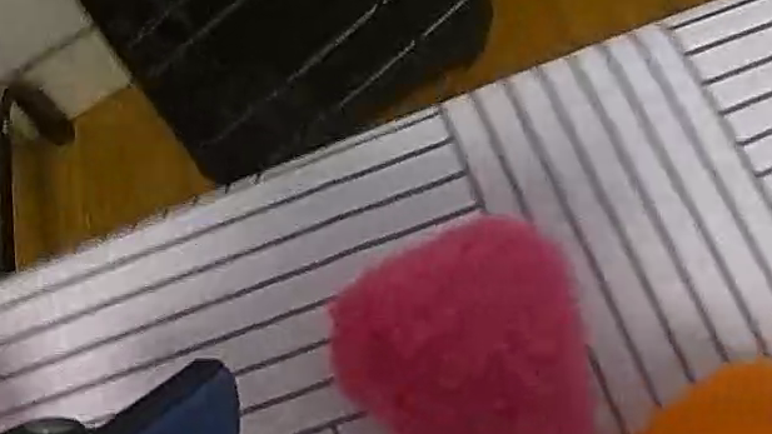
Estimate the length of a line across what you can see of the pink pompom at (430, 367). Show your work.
True size ≈ 5.6 cm
Edge pixels: (342, 385), (584, 336)
Apparent size = √((584 − 342)² + (385 − 336)²) = 247 px
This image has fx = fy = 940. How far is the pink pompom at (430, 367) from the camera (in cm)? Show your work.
Depth = focal length × true size / apparent size = 940 × 5.6 / 247 = 21.3 cm
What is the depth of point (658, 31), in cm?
27.6
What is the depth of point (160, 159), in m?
1.061
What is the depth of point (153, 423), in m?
0.118
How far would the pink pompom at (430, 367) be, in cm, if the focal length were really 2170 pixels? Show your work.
Depth = focal length × true size / apparent size = 2170 × 5.6 / 247 = 49.2 cm
